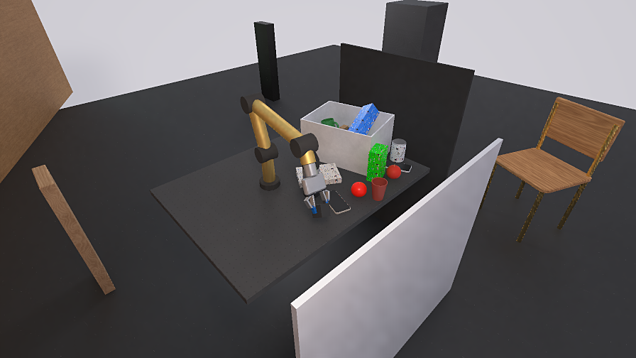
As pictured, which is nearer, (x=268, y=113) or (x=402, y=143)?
(x=268, y=113)

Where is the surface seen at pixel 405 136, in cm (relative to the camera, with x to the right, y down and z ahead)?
(53.4, -26.2, 196.7)

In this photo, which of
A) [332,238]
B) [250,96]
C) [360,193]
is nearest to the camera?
[332,238]

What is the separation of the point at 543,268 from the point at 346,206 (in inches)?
59.88

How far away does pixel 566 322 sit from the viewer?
1751 millimetres

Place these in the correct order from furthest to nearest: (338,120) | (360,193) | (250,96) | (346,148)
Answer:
(338,120) → (346,148) → (360,193) → (250,96)

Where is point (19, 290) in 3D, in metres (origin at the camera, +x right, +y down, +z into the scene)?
(-1.817, 0.676, 1.964)

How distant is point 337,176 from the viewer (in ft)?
5.169

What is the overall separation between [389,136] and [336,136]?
321 mm

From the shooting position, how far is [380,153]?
148.8cm

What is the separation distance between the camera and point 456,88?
1.621 m

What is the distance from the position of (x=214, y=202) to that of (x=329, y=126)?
652 mm

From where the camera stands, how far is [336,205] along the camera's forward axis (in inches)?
56.01

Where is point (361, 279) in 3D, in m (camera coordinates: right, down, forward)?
(0.123, 0.284, 0.911)

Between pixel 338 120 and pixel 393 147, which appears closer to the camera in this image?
pixel 393 147

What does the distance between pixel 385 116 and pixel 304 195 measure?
63.9 cm

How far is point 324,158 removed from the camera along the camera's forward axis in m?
1.720

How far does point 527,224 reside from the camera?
214.7 centimetres

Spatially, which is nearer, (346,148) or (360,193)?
(360,193)

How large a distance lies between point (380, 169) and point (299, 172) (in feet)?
1.287

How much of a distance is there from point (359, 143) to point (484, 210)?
1527 mm

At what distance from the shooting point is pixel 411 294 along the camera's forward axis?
135.4cm

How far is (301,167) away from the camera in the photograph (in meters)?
1.643
